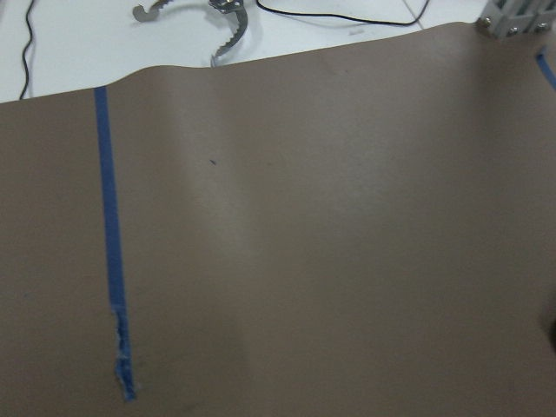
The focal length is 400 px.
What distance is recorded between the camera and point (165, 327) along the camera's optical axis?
0.253 metres

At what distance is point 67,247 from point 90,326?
0.059 metres

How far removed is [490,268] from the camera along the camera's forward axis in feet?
0.920

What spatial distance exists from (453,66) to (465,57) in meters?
0.018

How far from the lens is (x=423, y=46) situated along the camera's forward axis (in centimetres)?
38.7

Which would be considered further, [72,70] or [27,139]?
[72,70]

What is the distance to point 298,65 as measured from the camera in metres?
0.368

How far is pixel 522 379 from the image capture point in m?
0.247

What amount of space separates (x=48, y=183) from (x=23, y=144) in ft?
0.150

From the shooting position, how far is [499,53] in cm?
38.7

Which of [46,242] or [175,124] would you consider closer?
[46,242]

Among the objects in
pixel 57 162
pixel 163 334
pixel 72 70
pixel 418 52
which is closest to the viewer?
pixel 163 334

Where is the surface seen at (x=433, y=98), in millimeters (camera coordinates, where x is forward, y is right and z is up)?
(355, 137, 99)

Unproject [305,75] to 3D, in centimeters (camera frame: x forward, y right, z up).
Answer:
(36.3, 2.4, 12.2)

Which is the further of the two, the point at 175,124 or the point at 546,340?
the point at 175,124

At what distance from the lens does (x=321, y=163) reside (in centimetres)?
31.7

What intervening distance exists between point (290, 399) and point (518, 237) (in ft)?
0.651

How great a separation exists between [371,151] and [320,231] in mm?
85

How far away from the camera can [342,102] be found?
349mm

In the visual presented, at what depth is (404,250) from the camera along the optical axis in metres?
0.285

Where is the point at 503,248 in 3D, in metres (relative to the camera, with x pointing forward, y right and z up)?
(0.288, 0.161, -0.027)

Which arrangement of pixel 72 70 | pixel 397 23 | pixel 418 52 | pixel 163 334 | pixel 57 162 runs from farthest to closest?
1. pixel 397 23
2. pixel 72 70
3. pixel 418 52
4. pixel 57 162
5. pixel 163 334

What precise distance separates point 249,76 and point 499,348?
11.20 inches
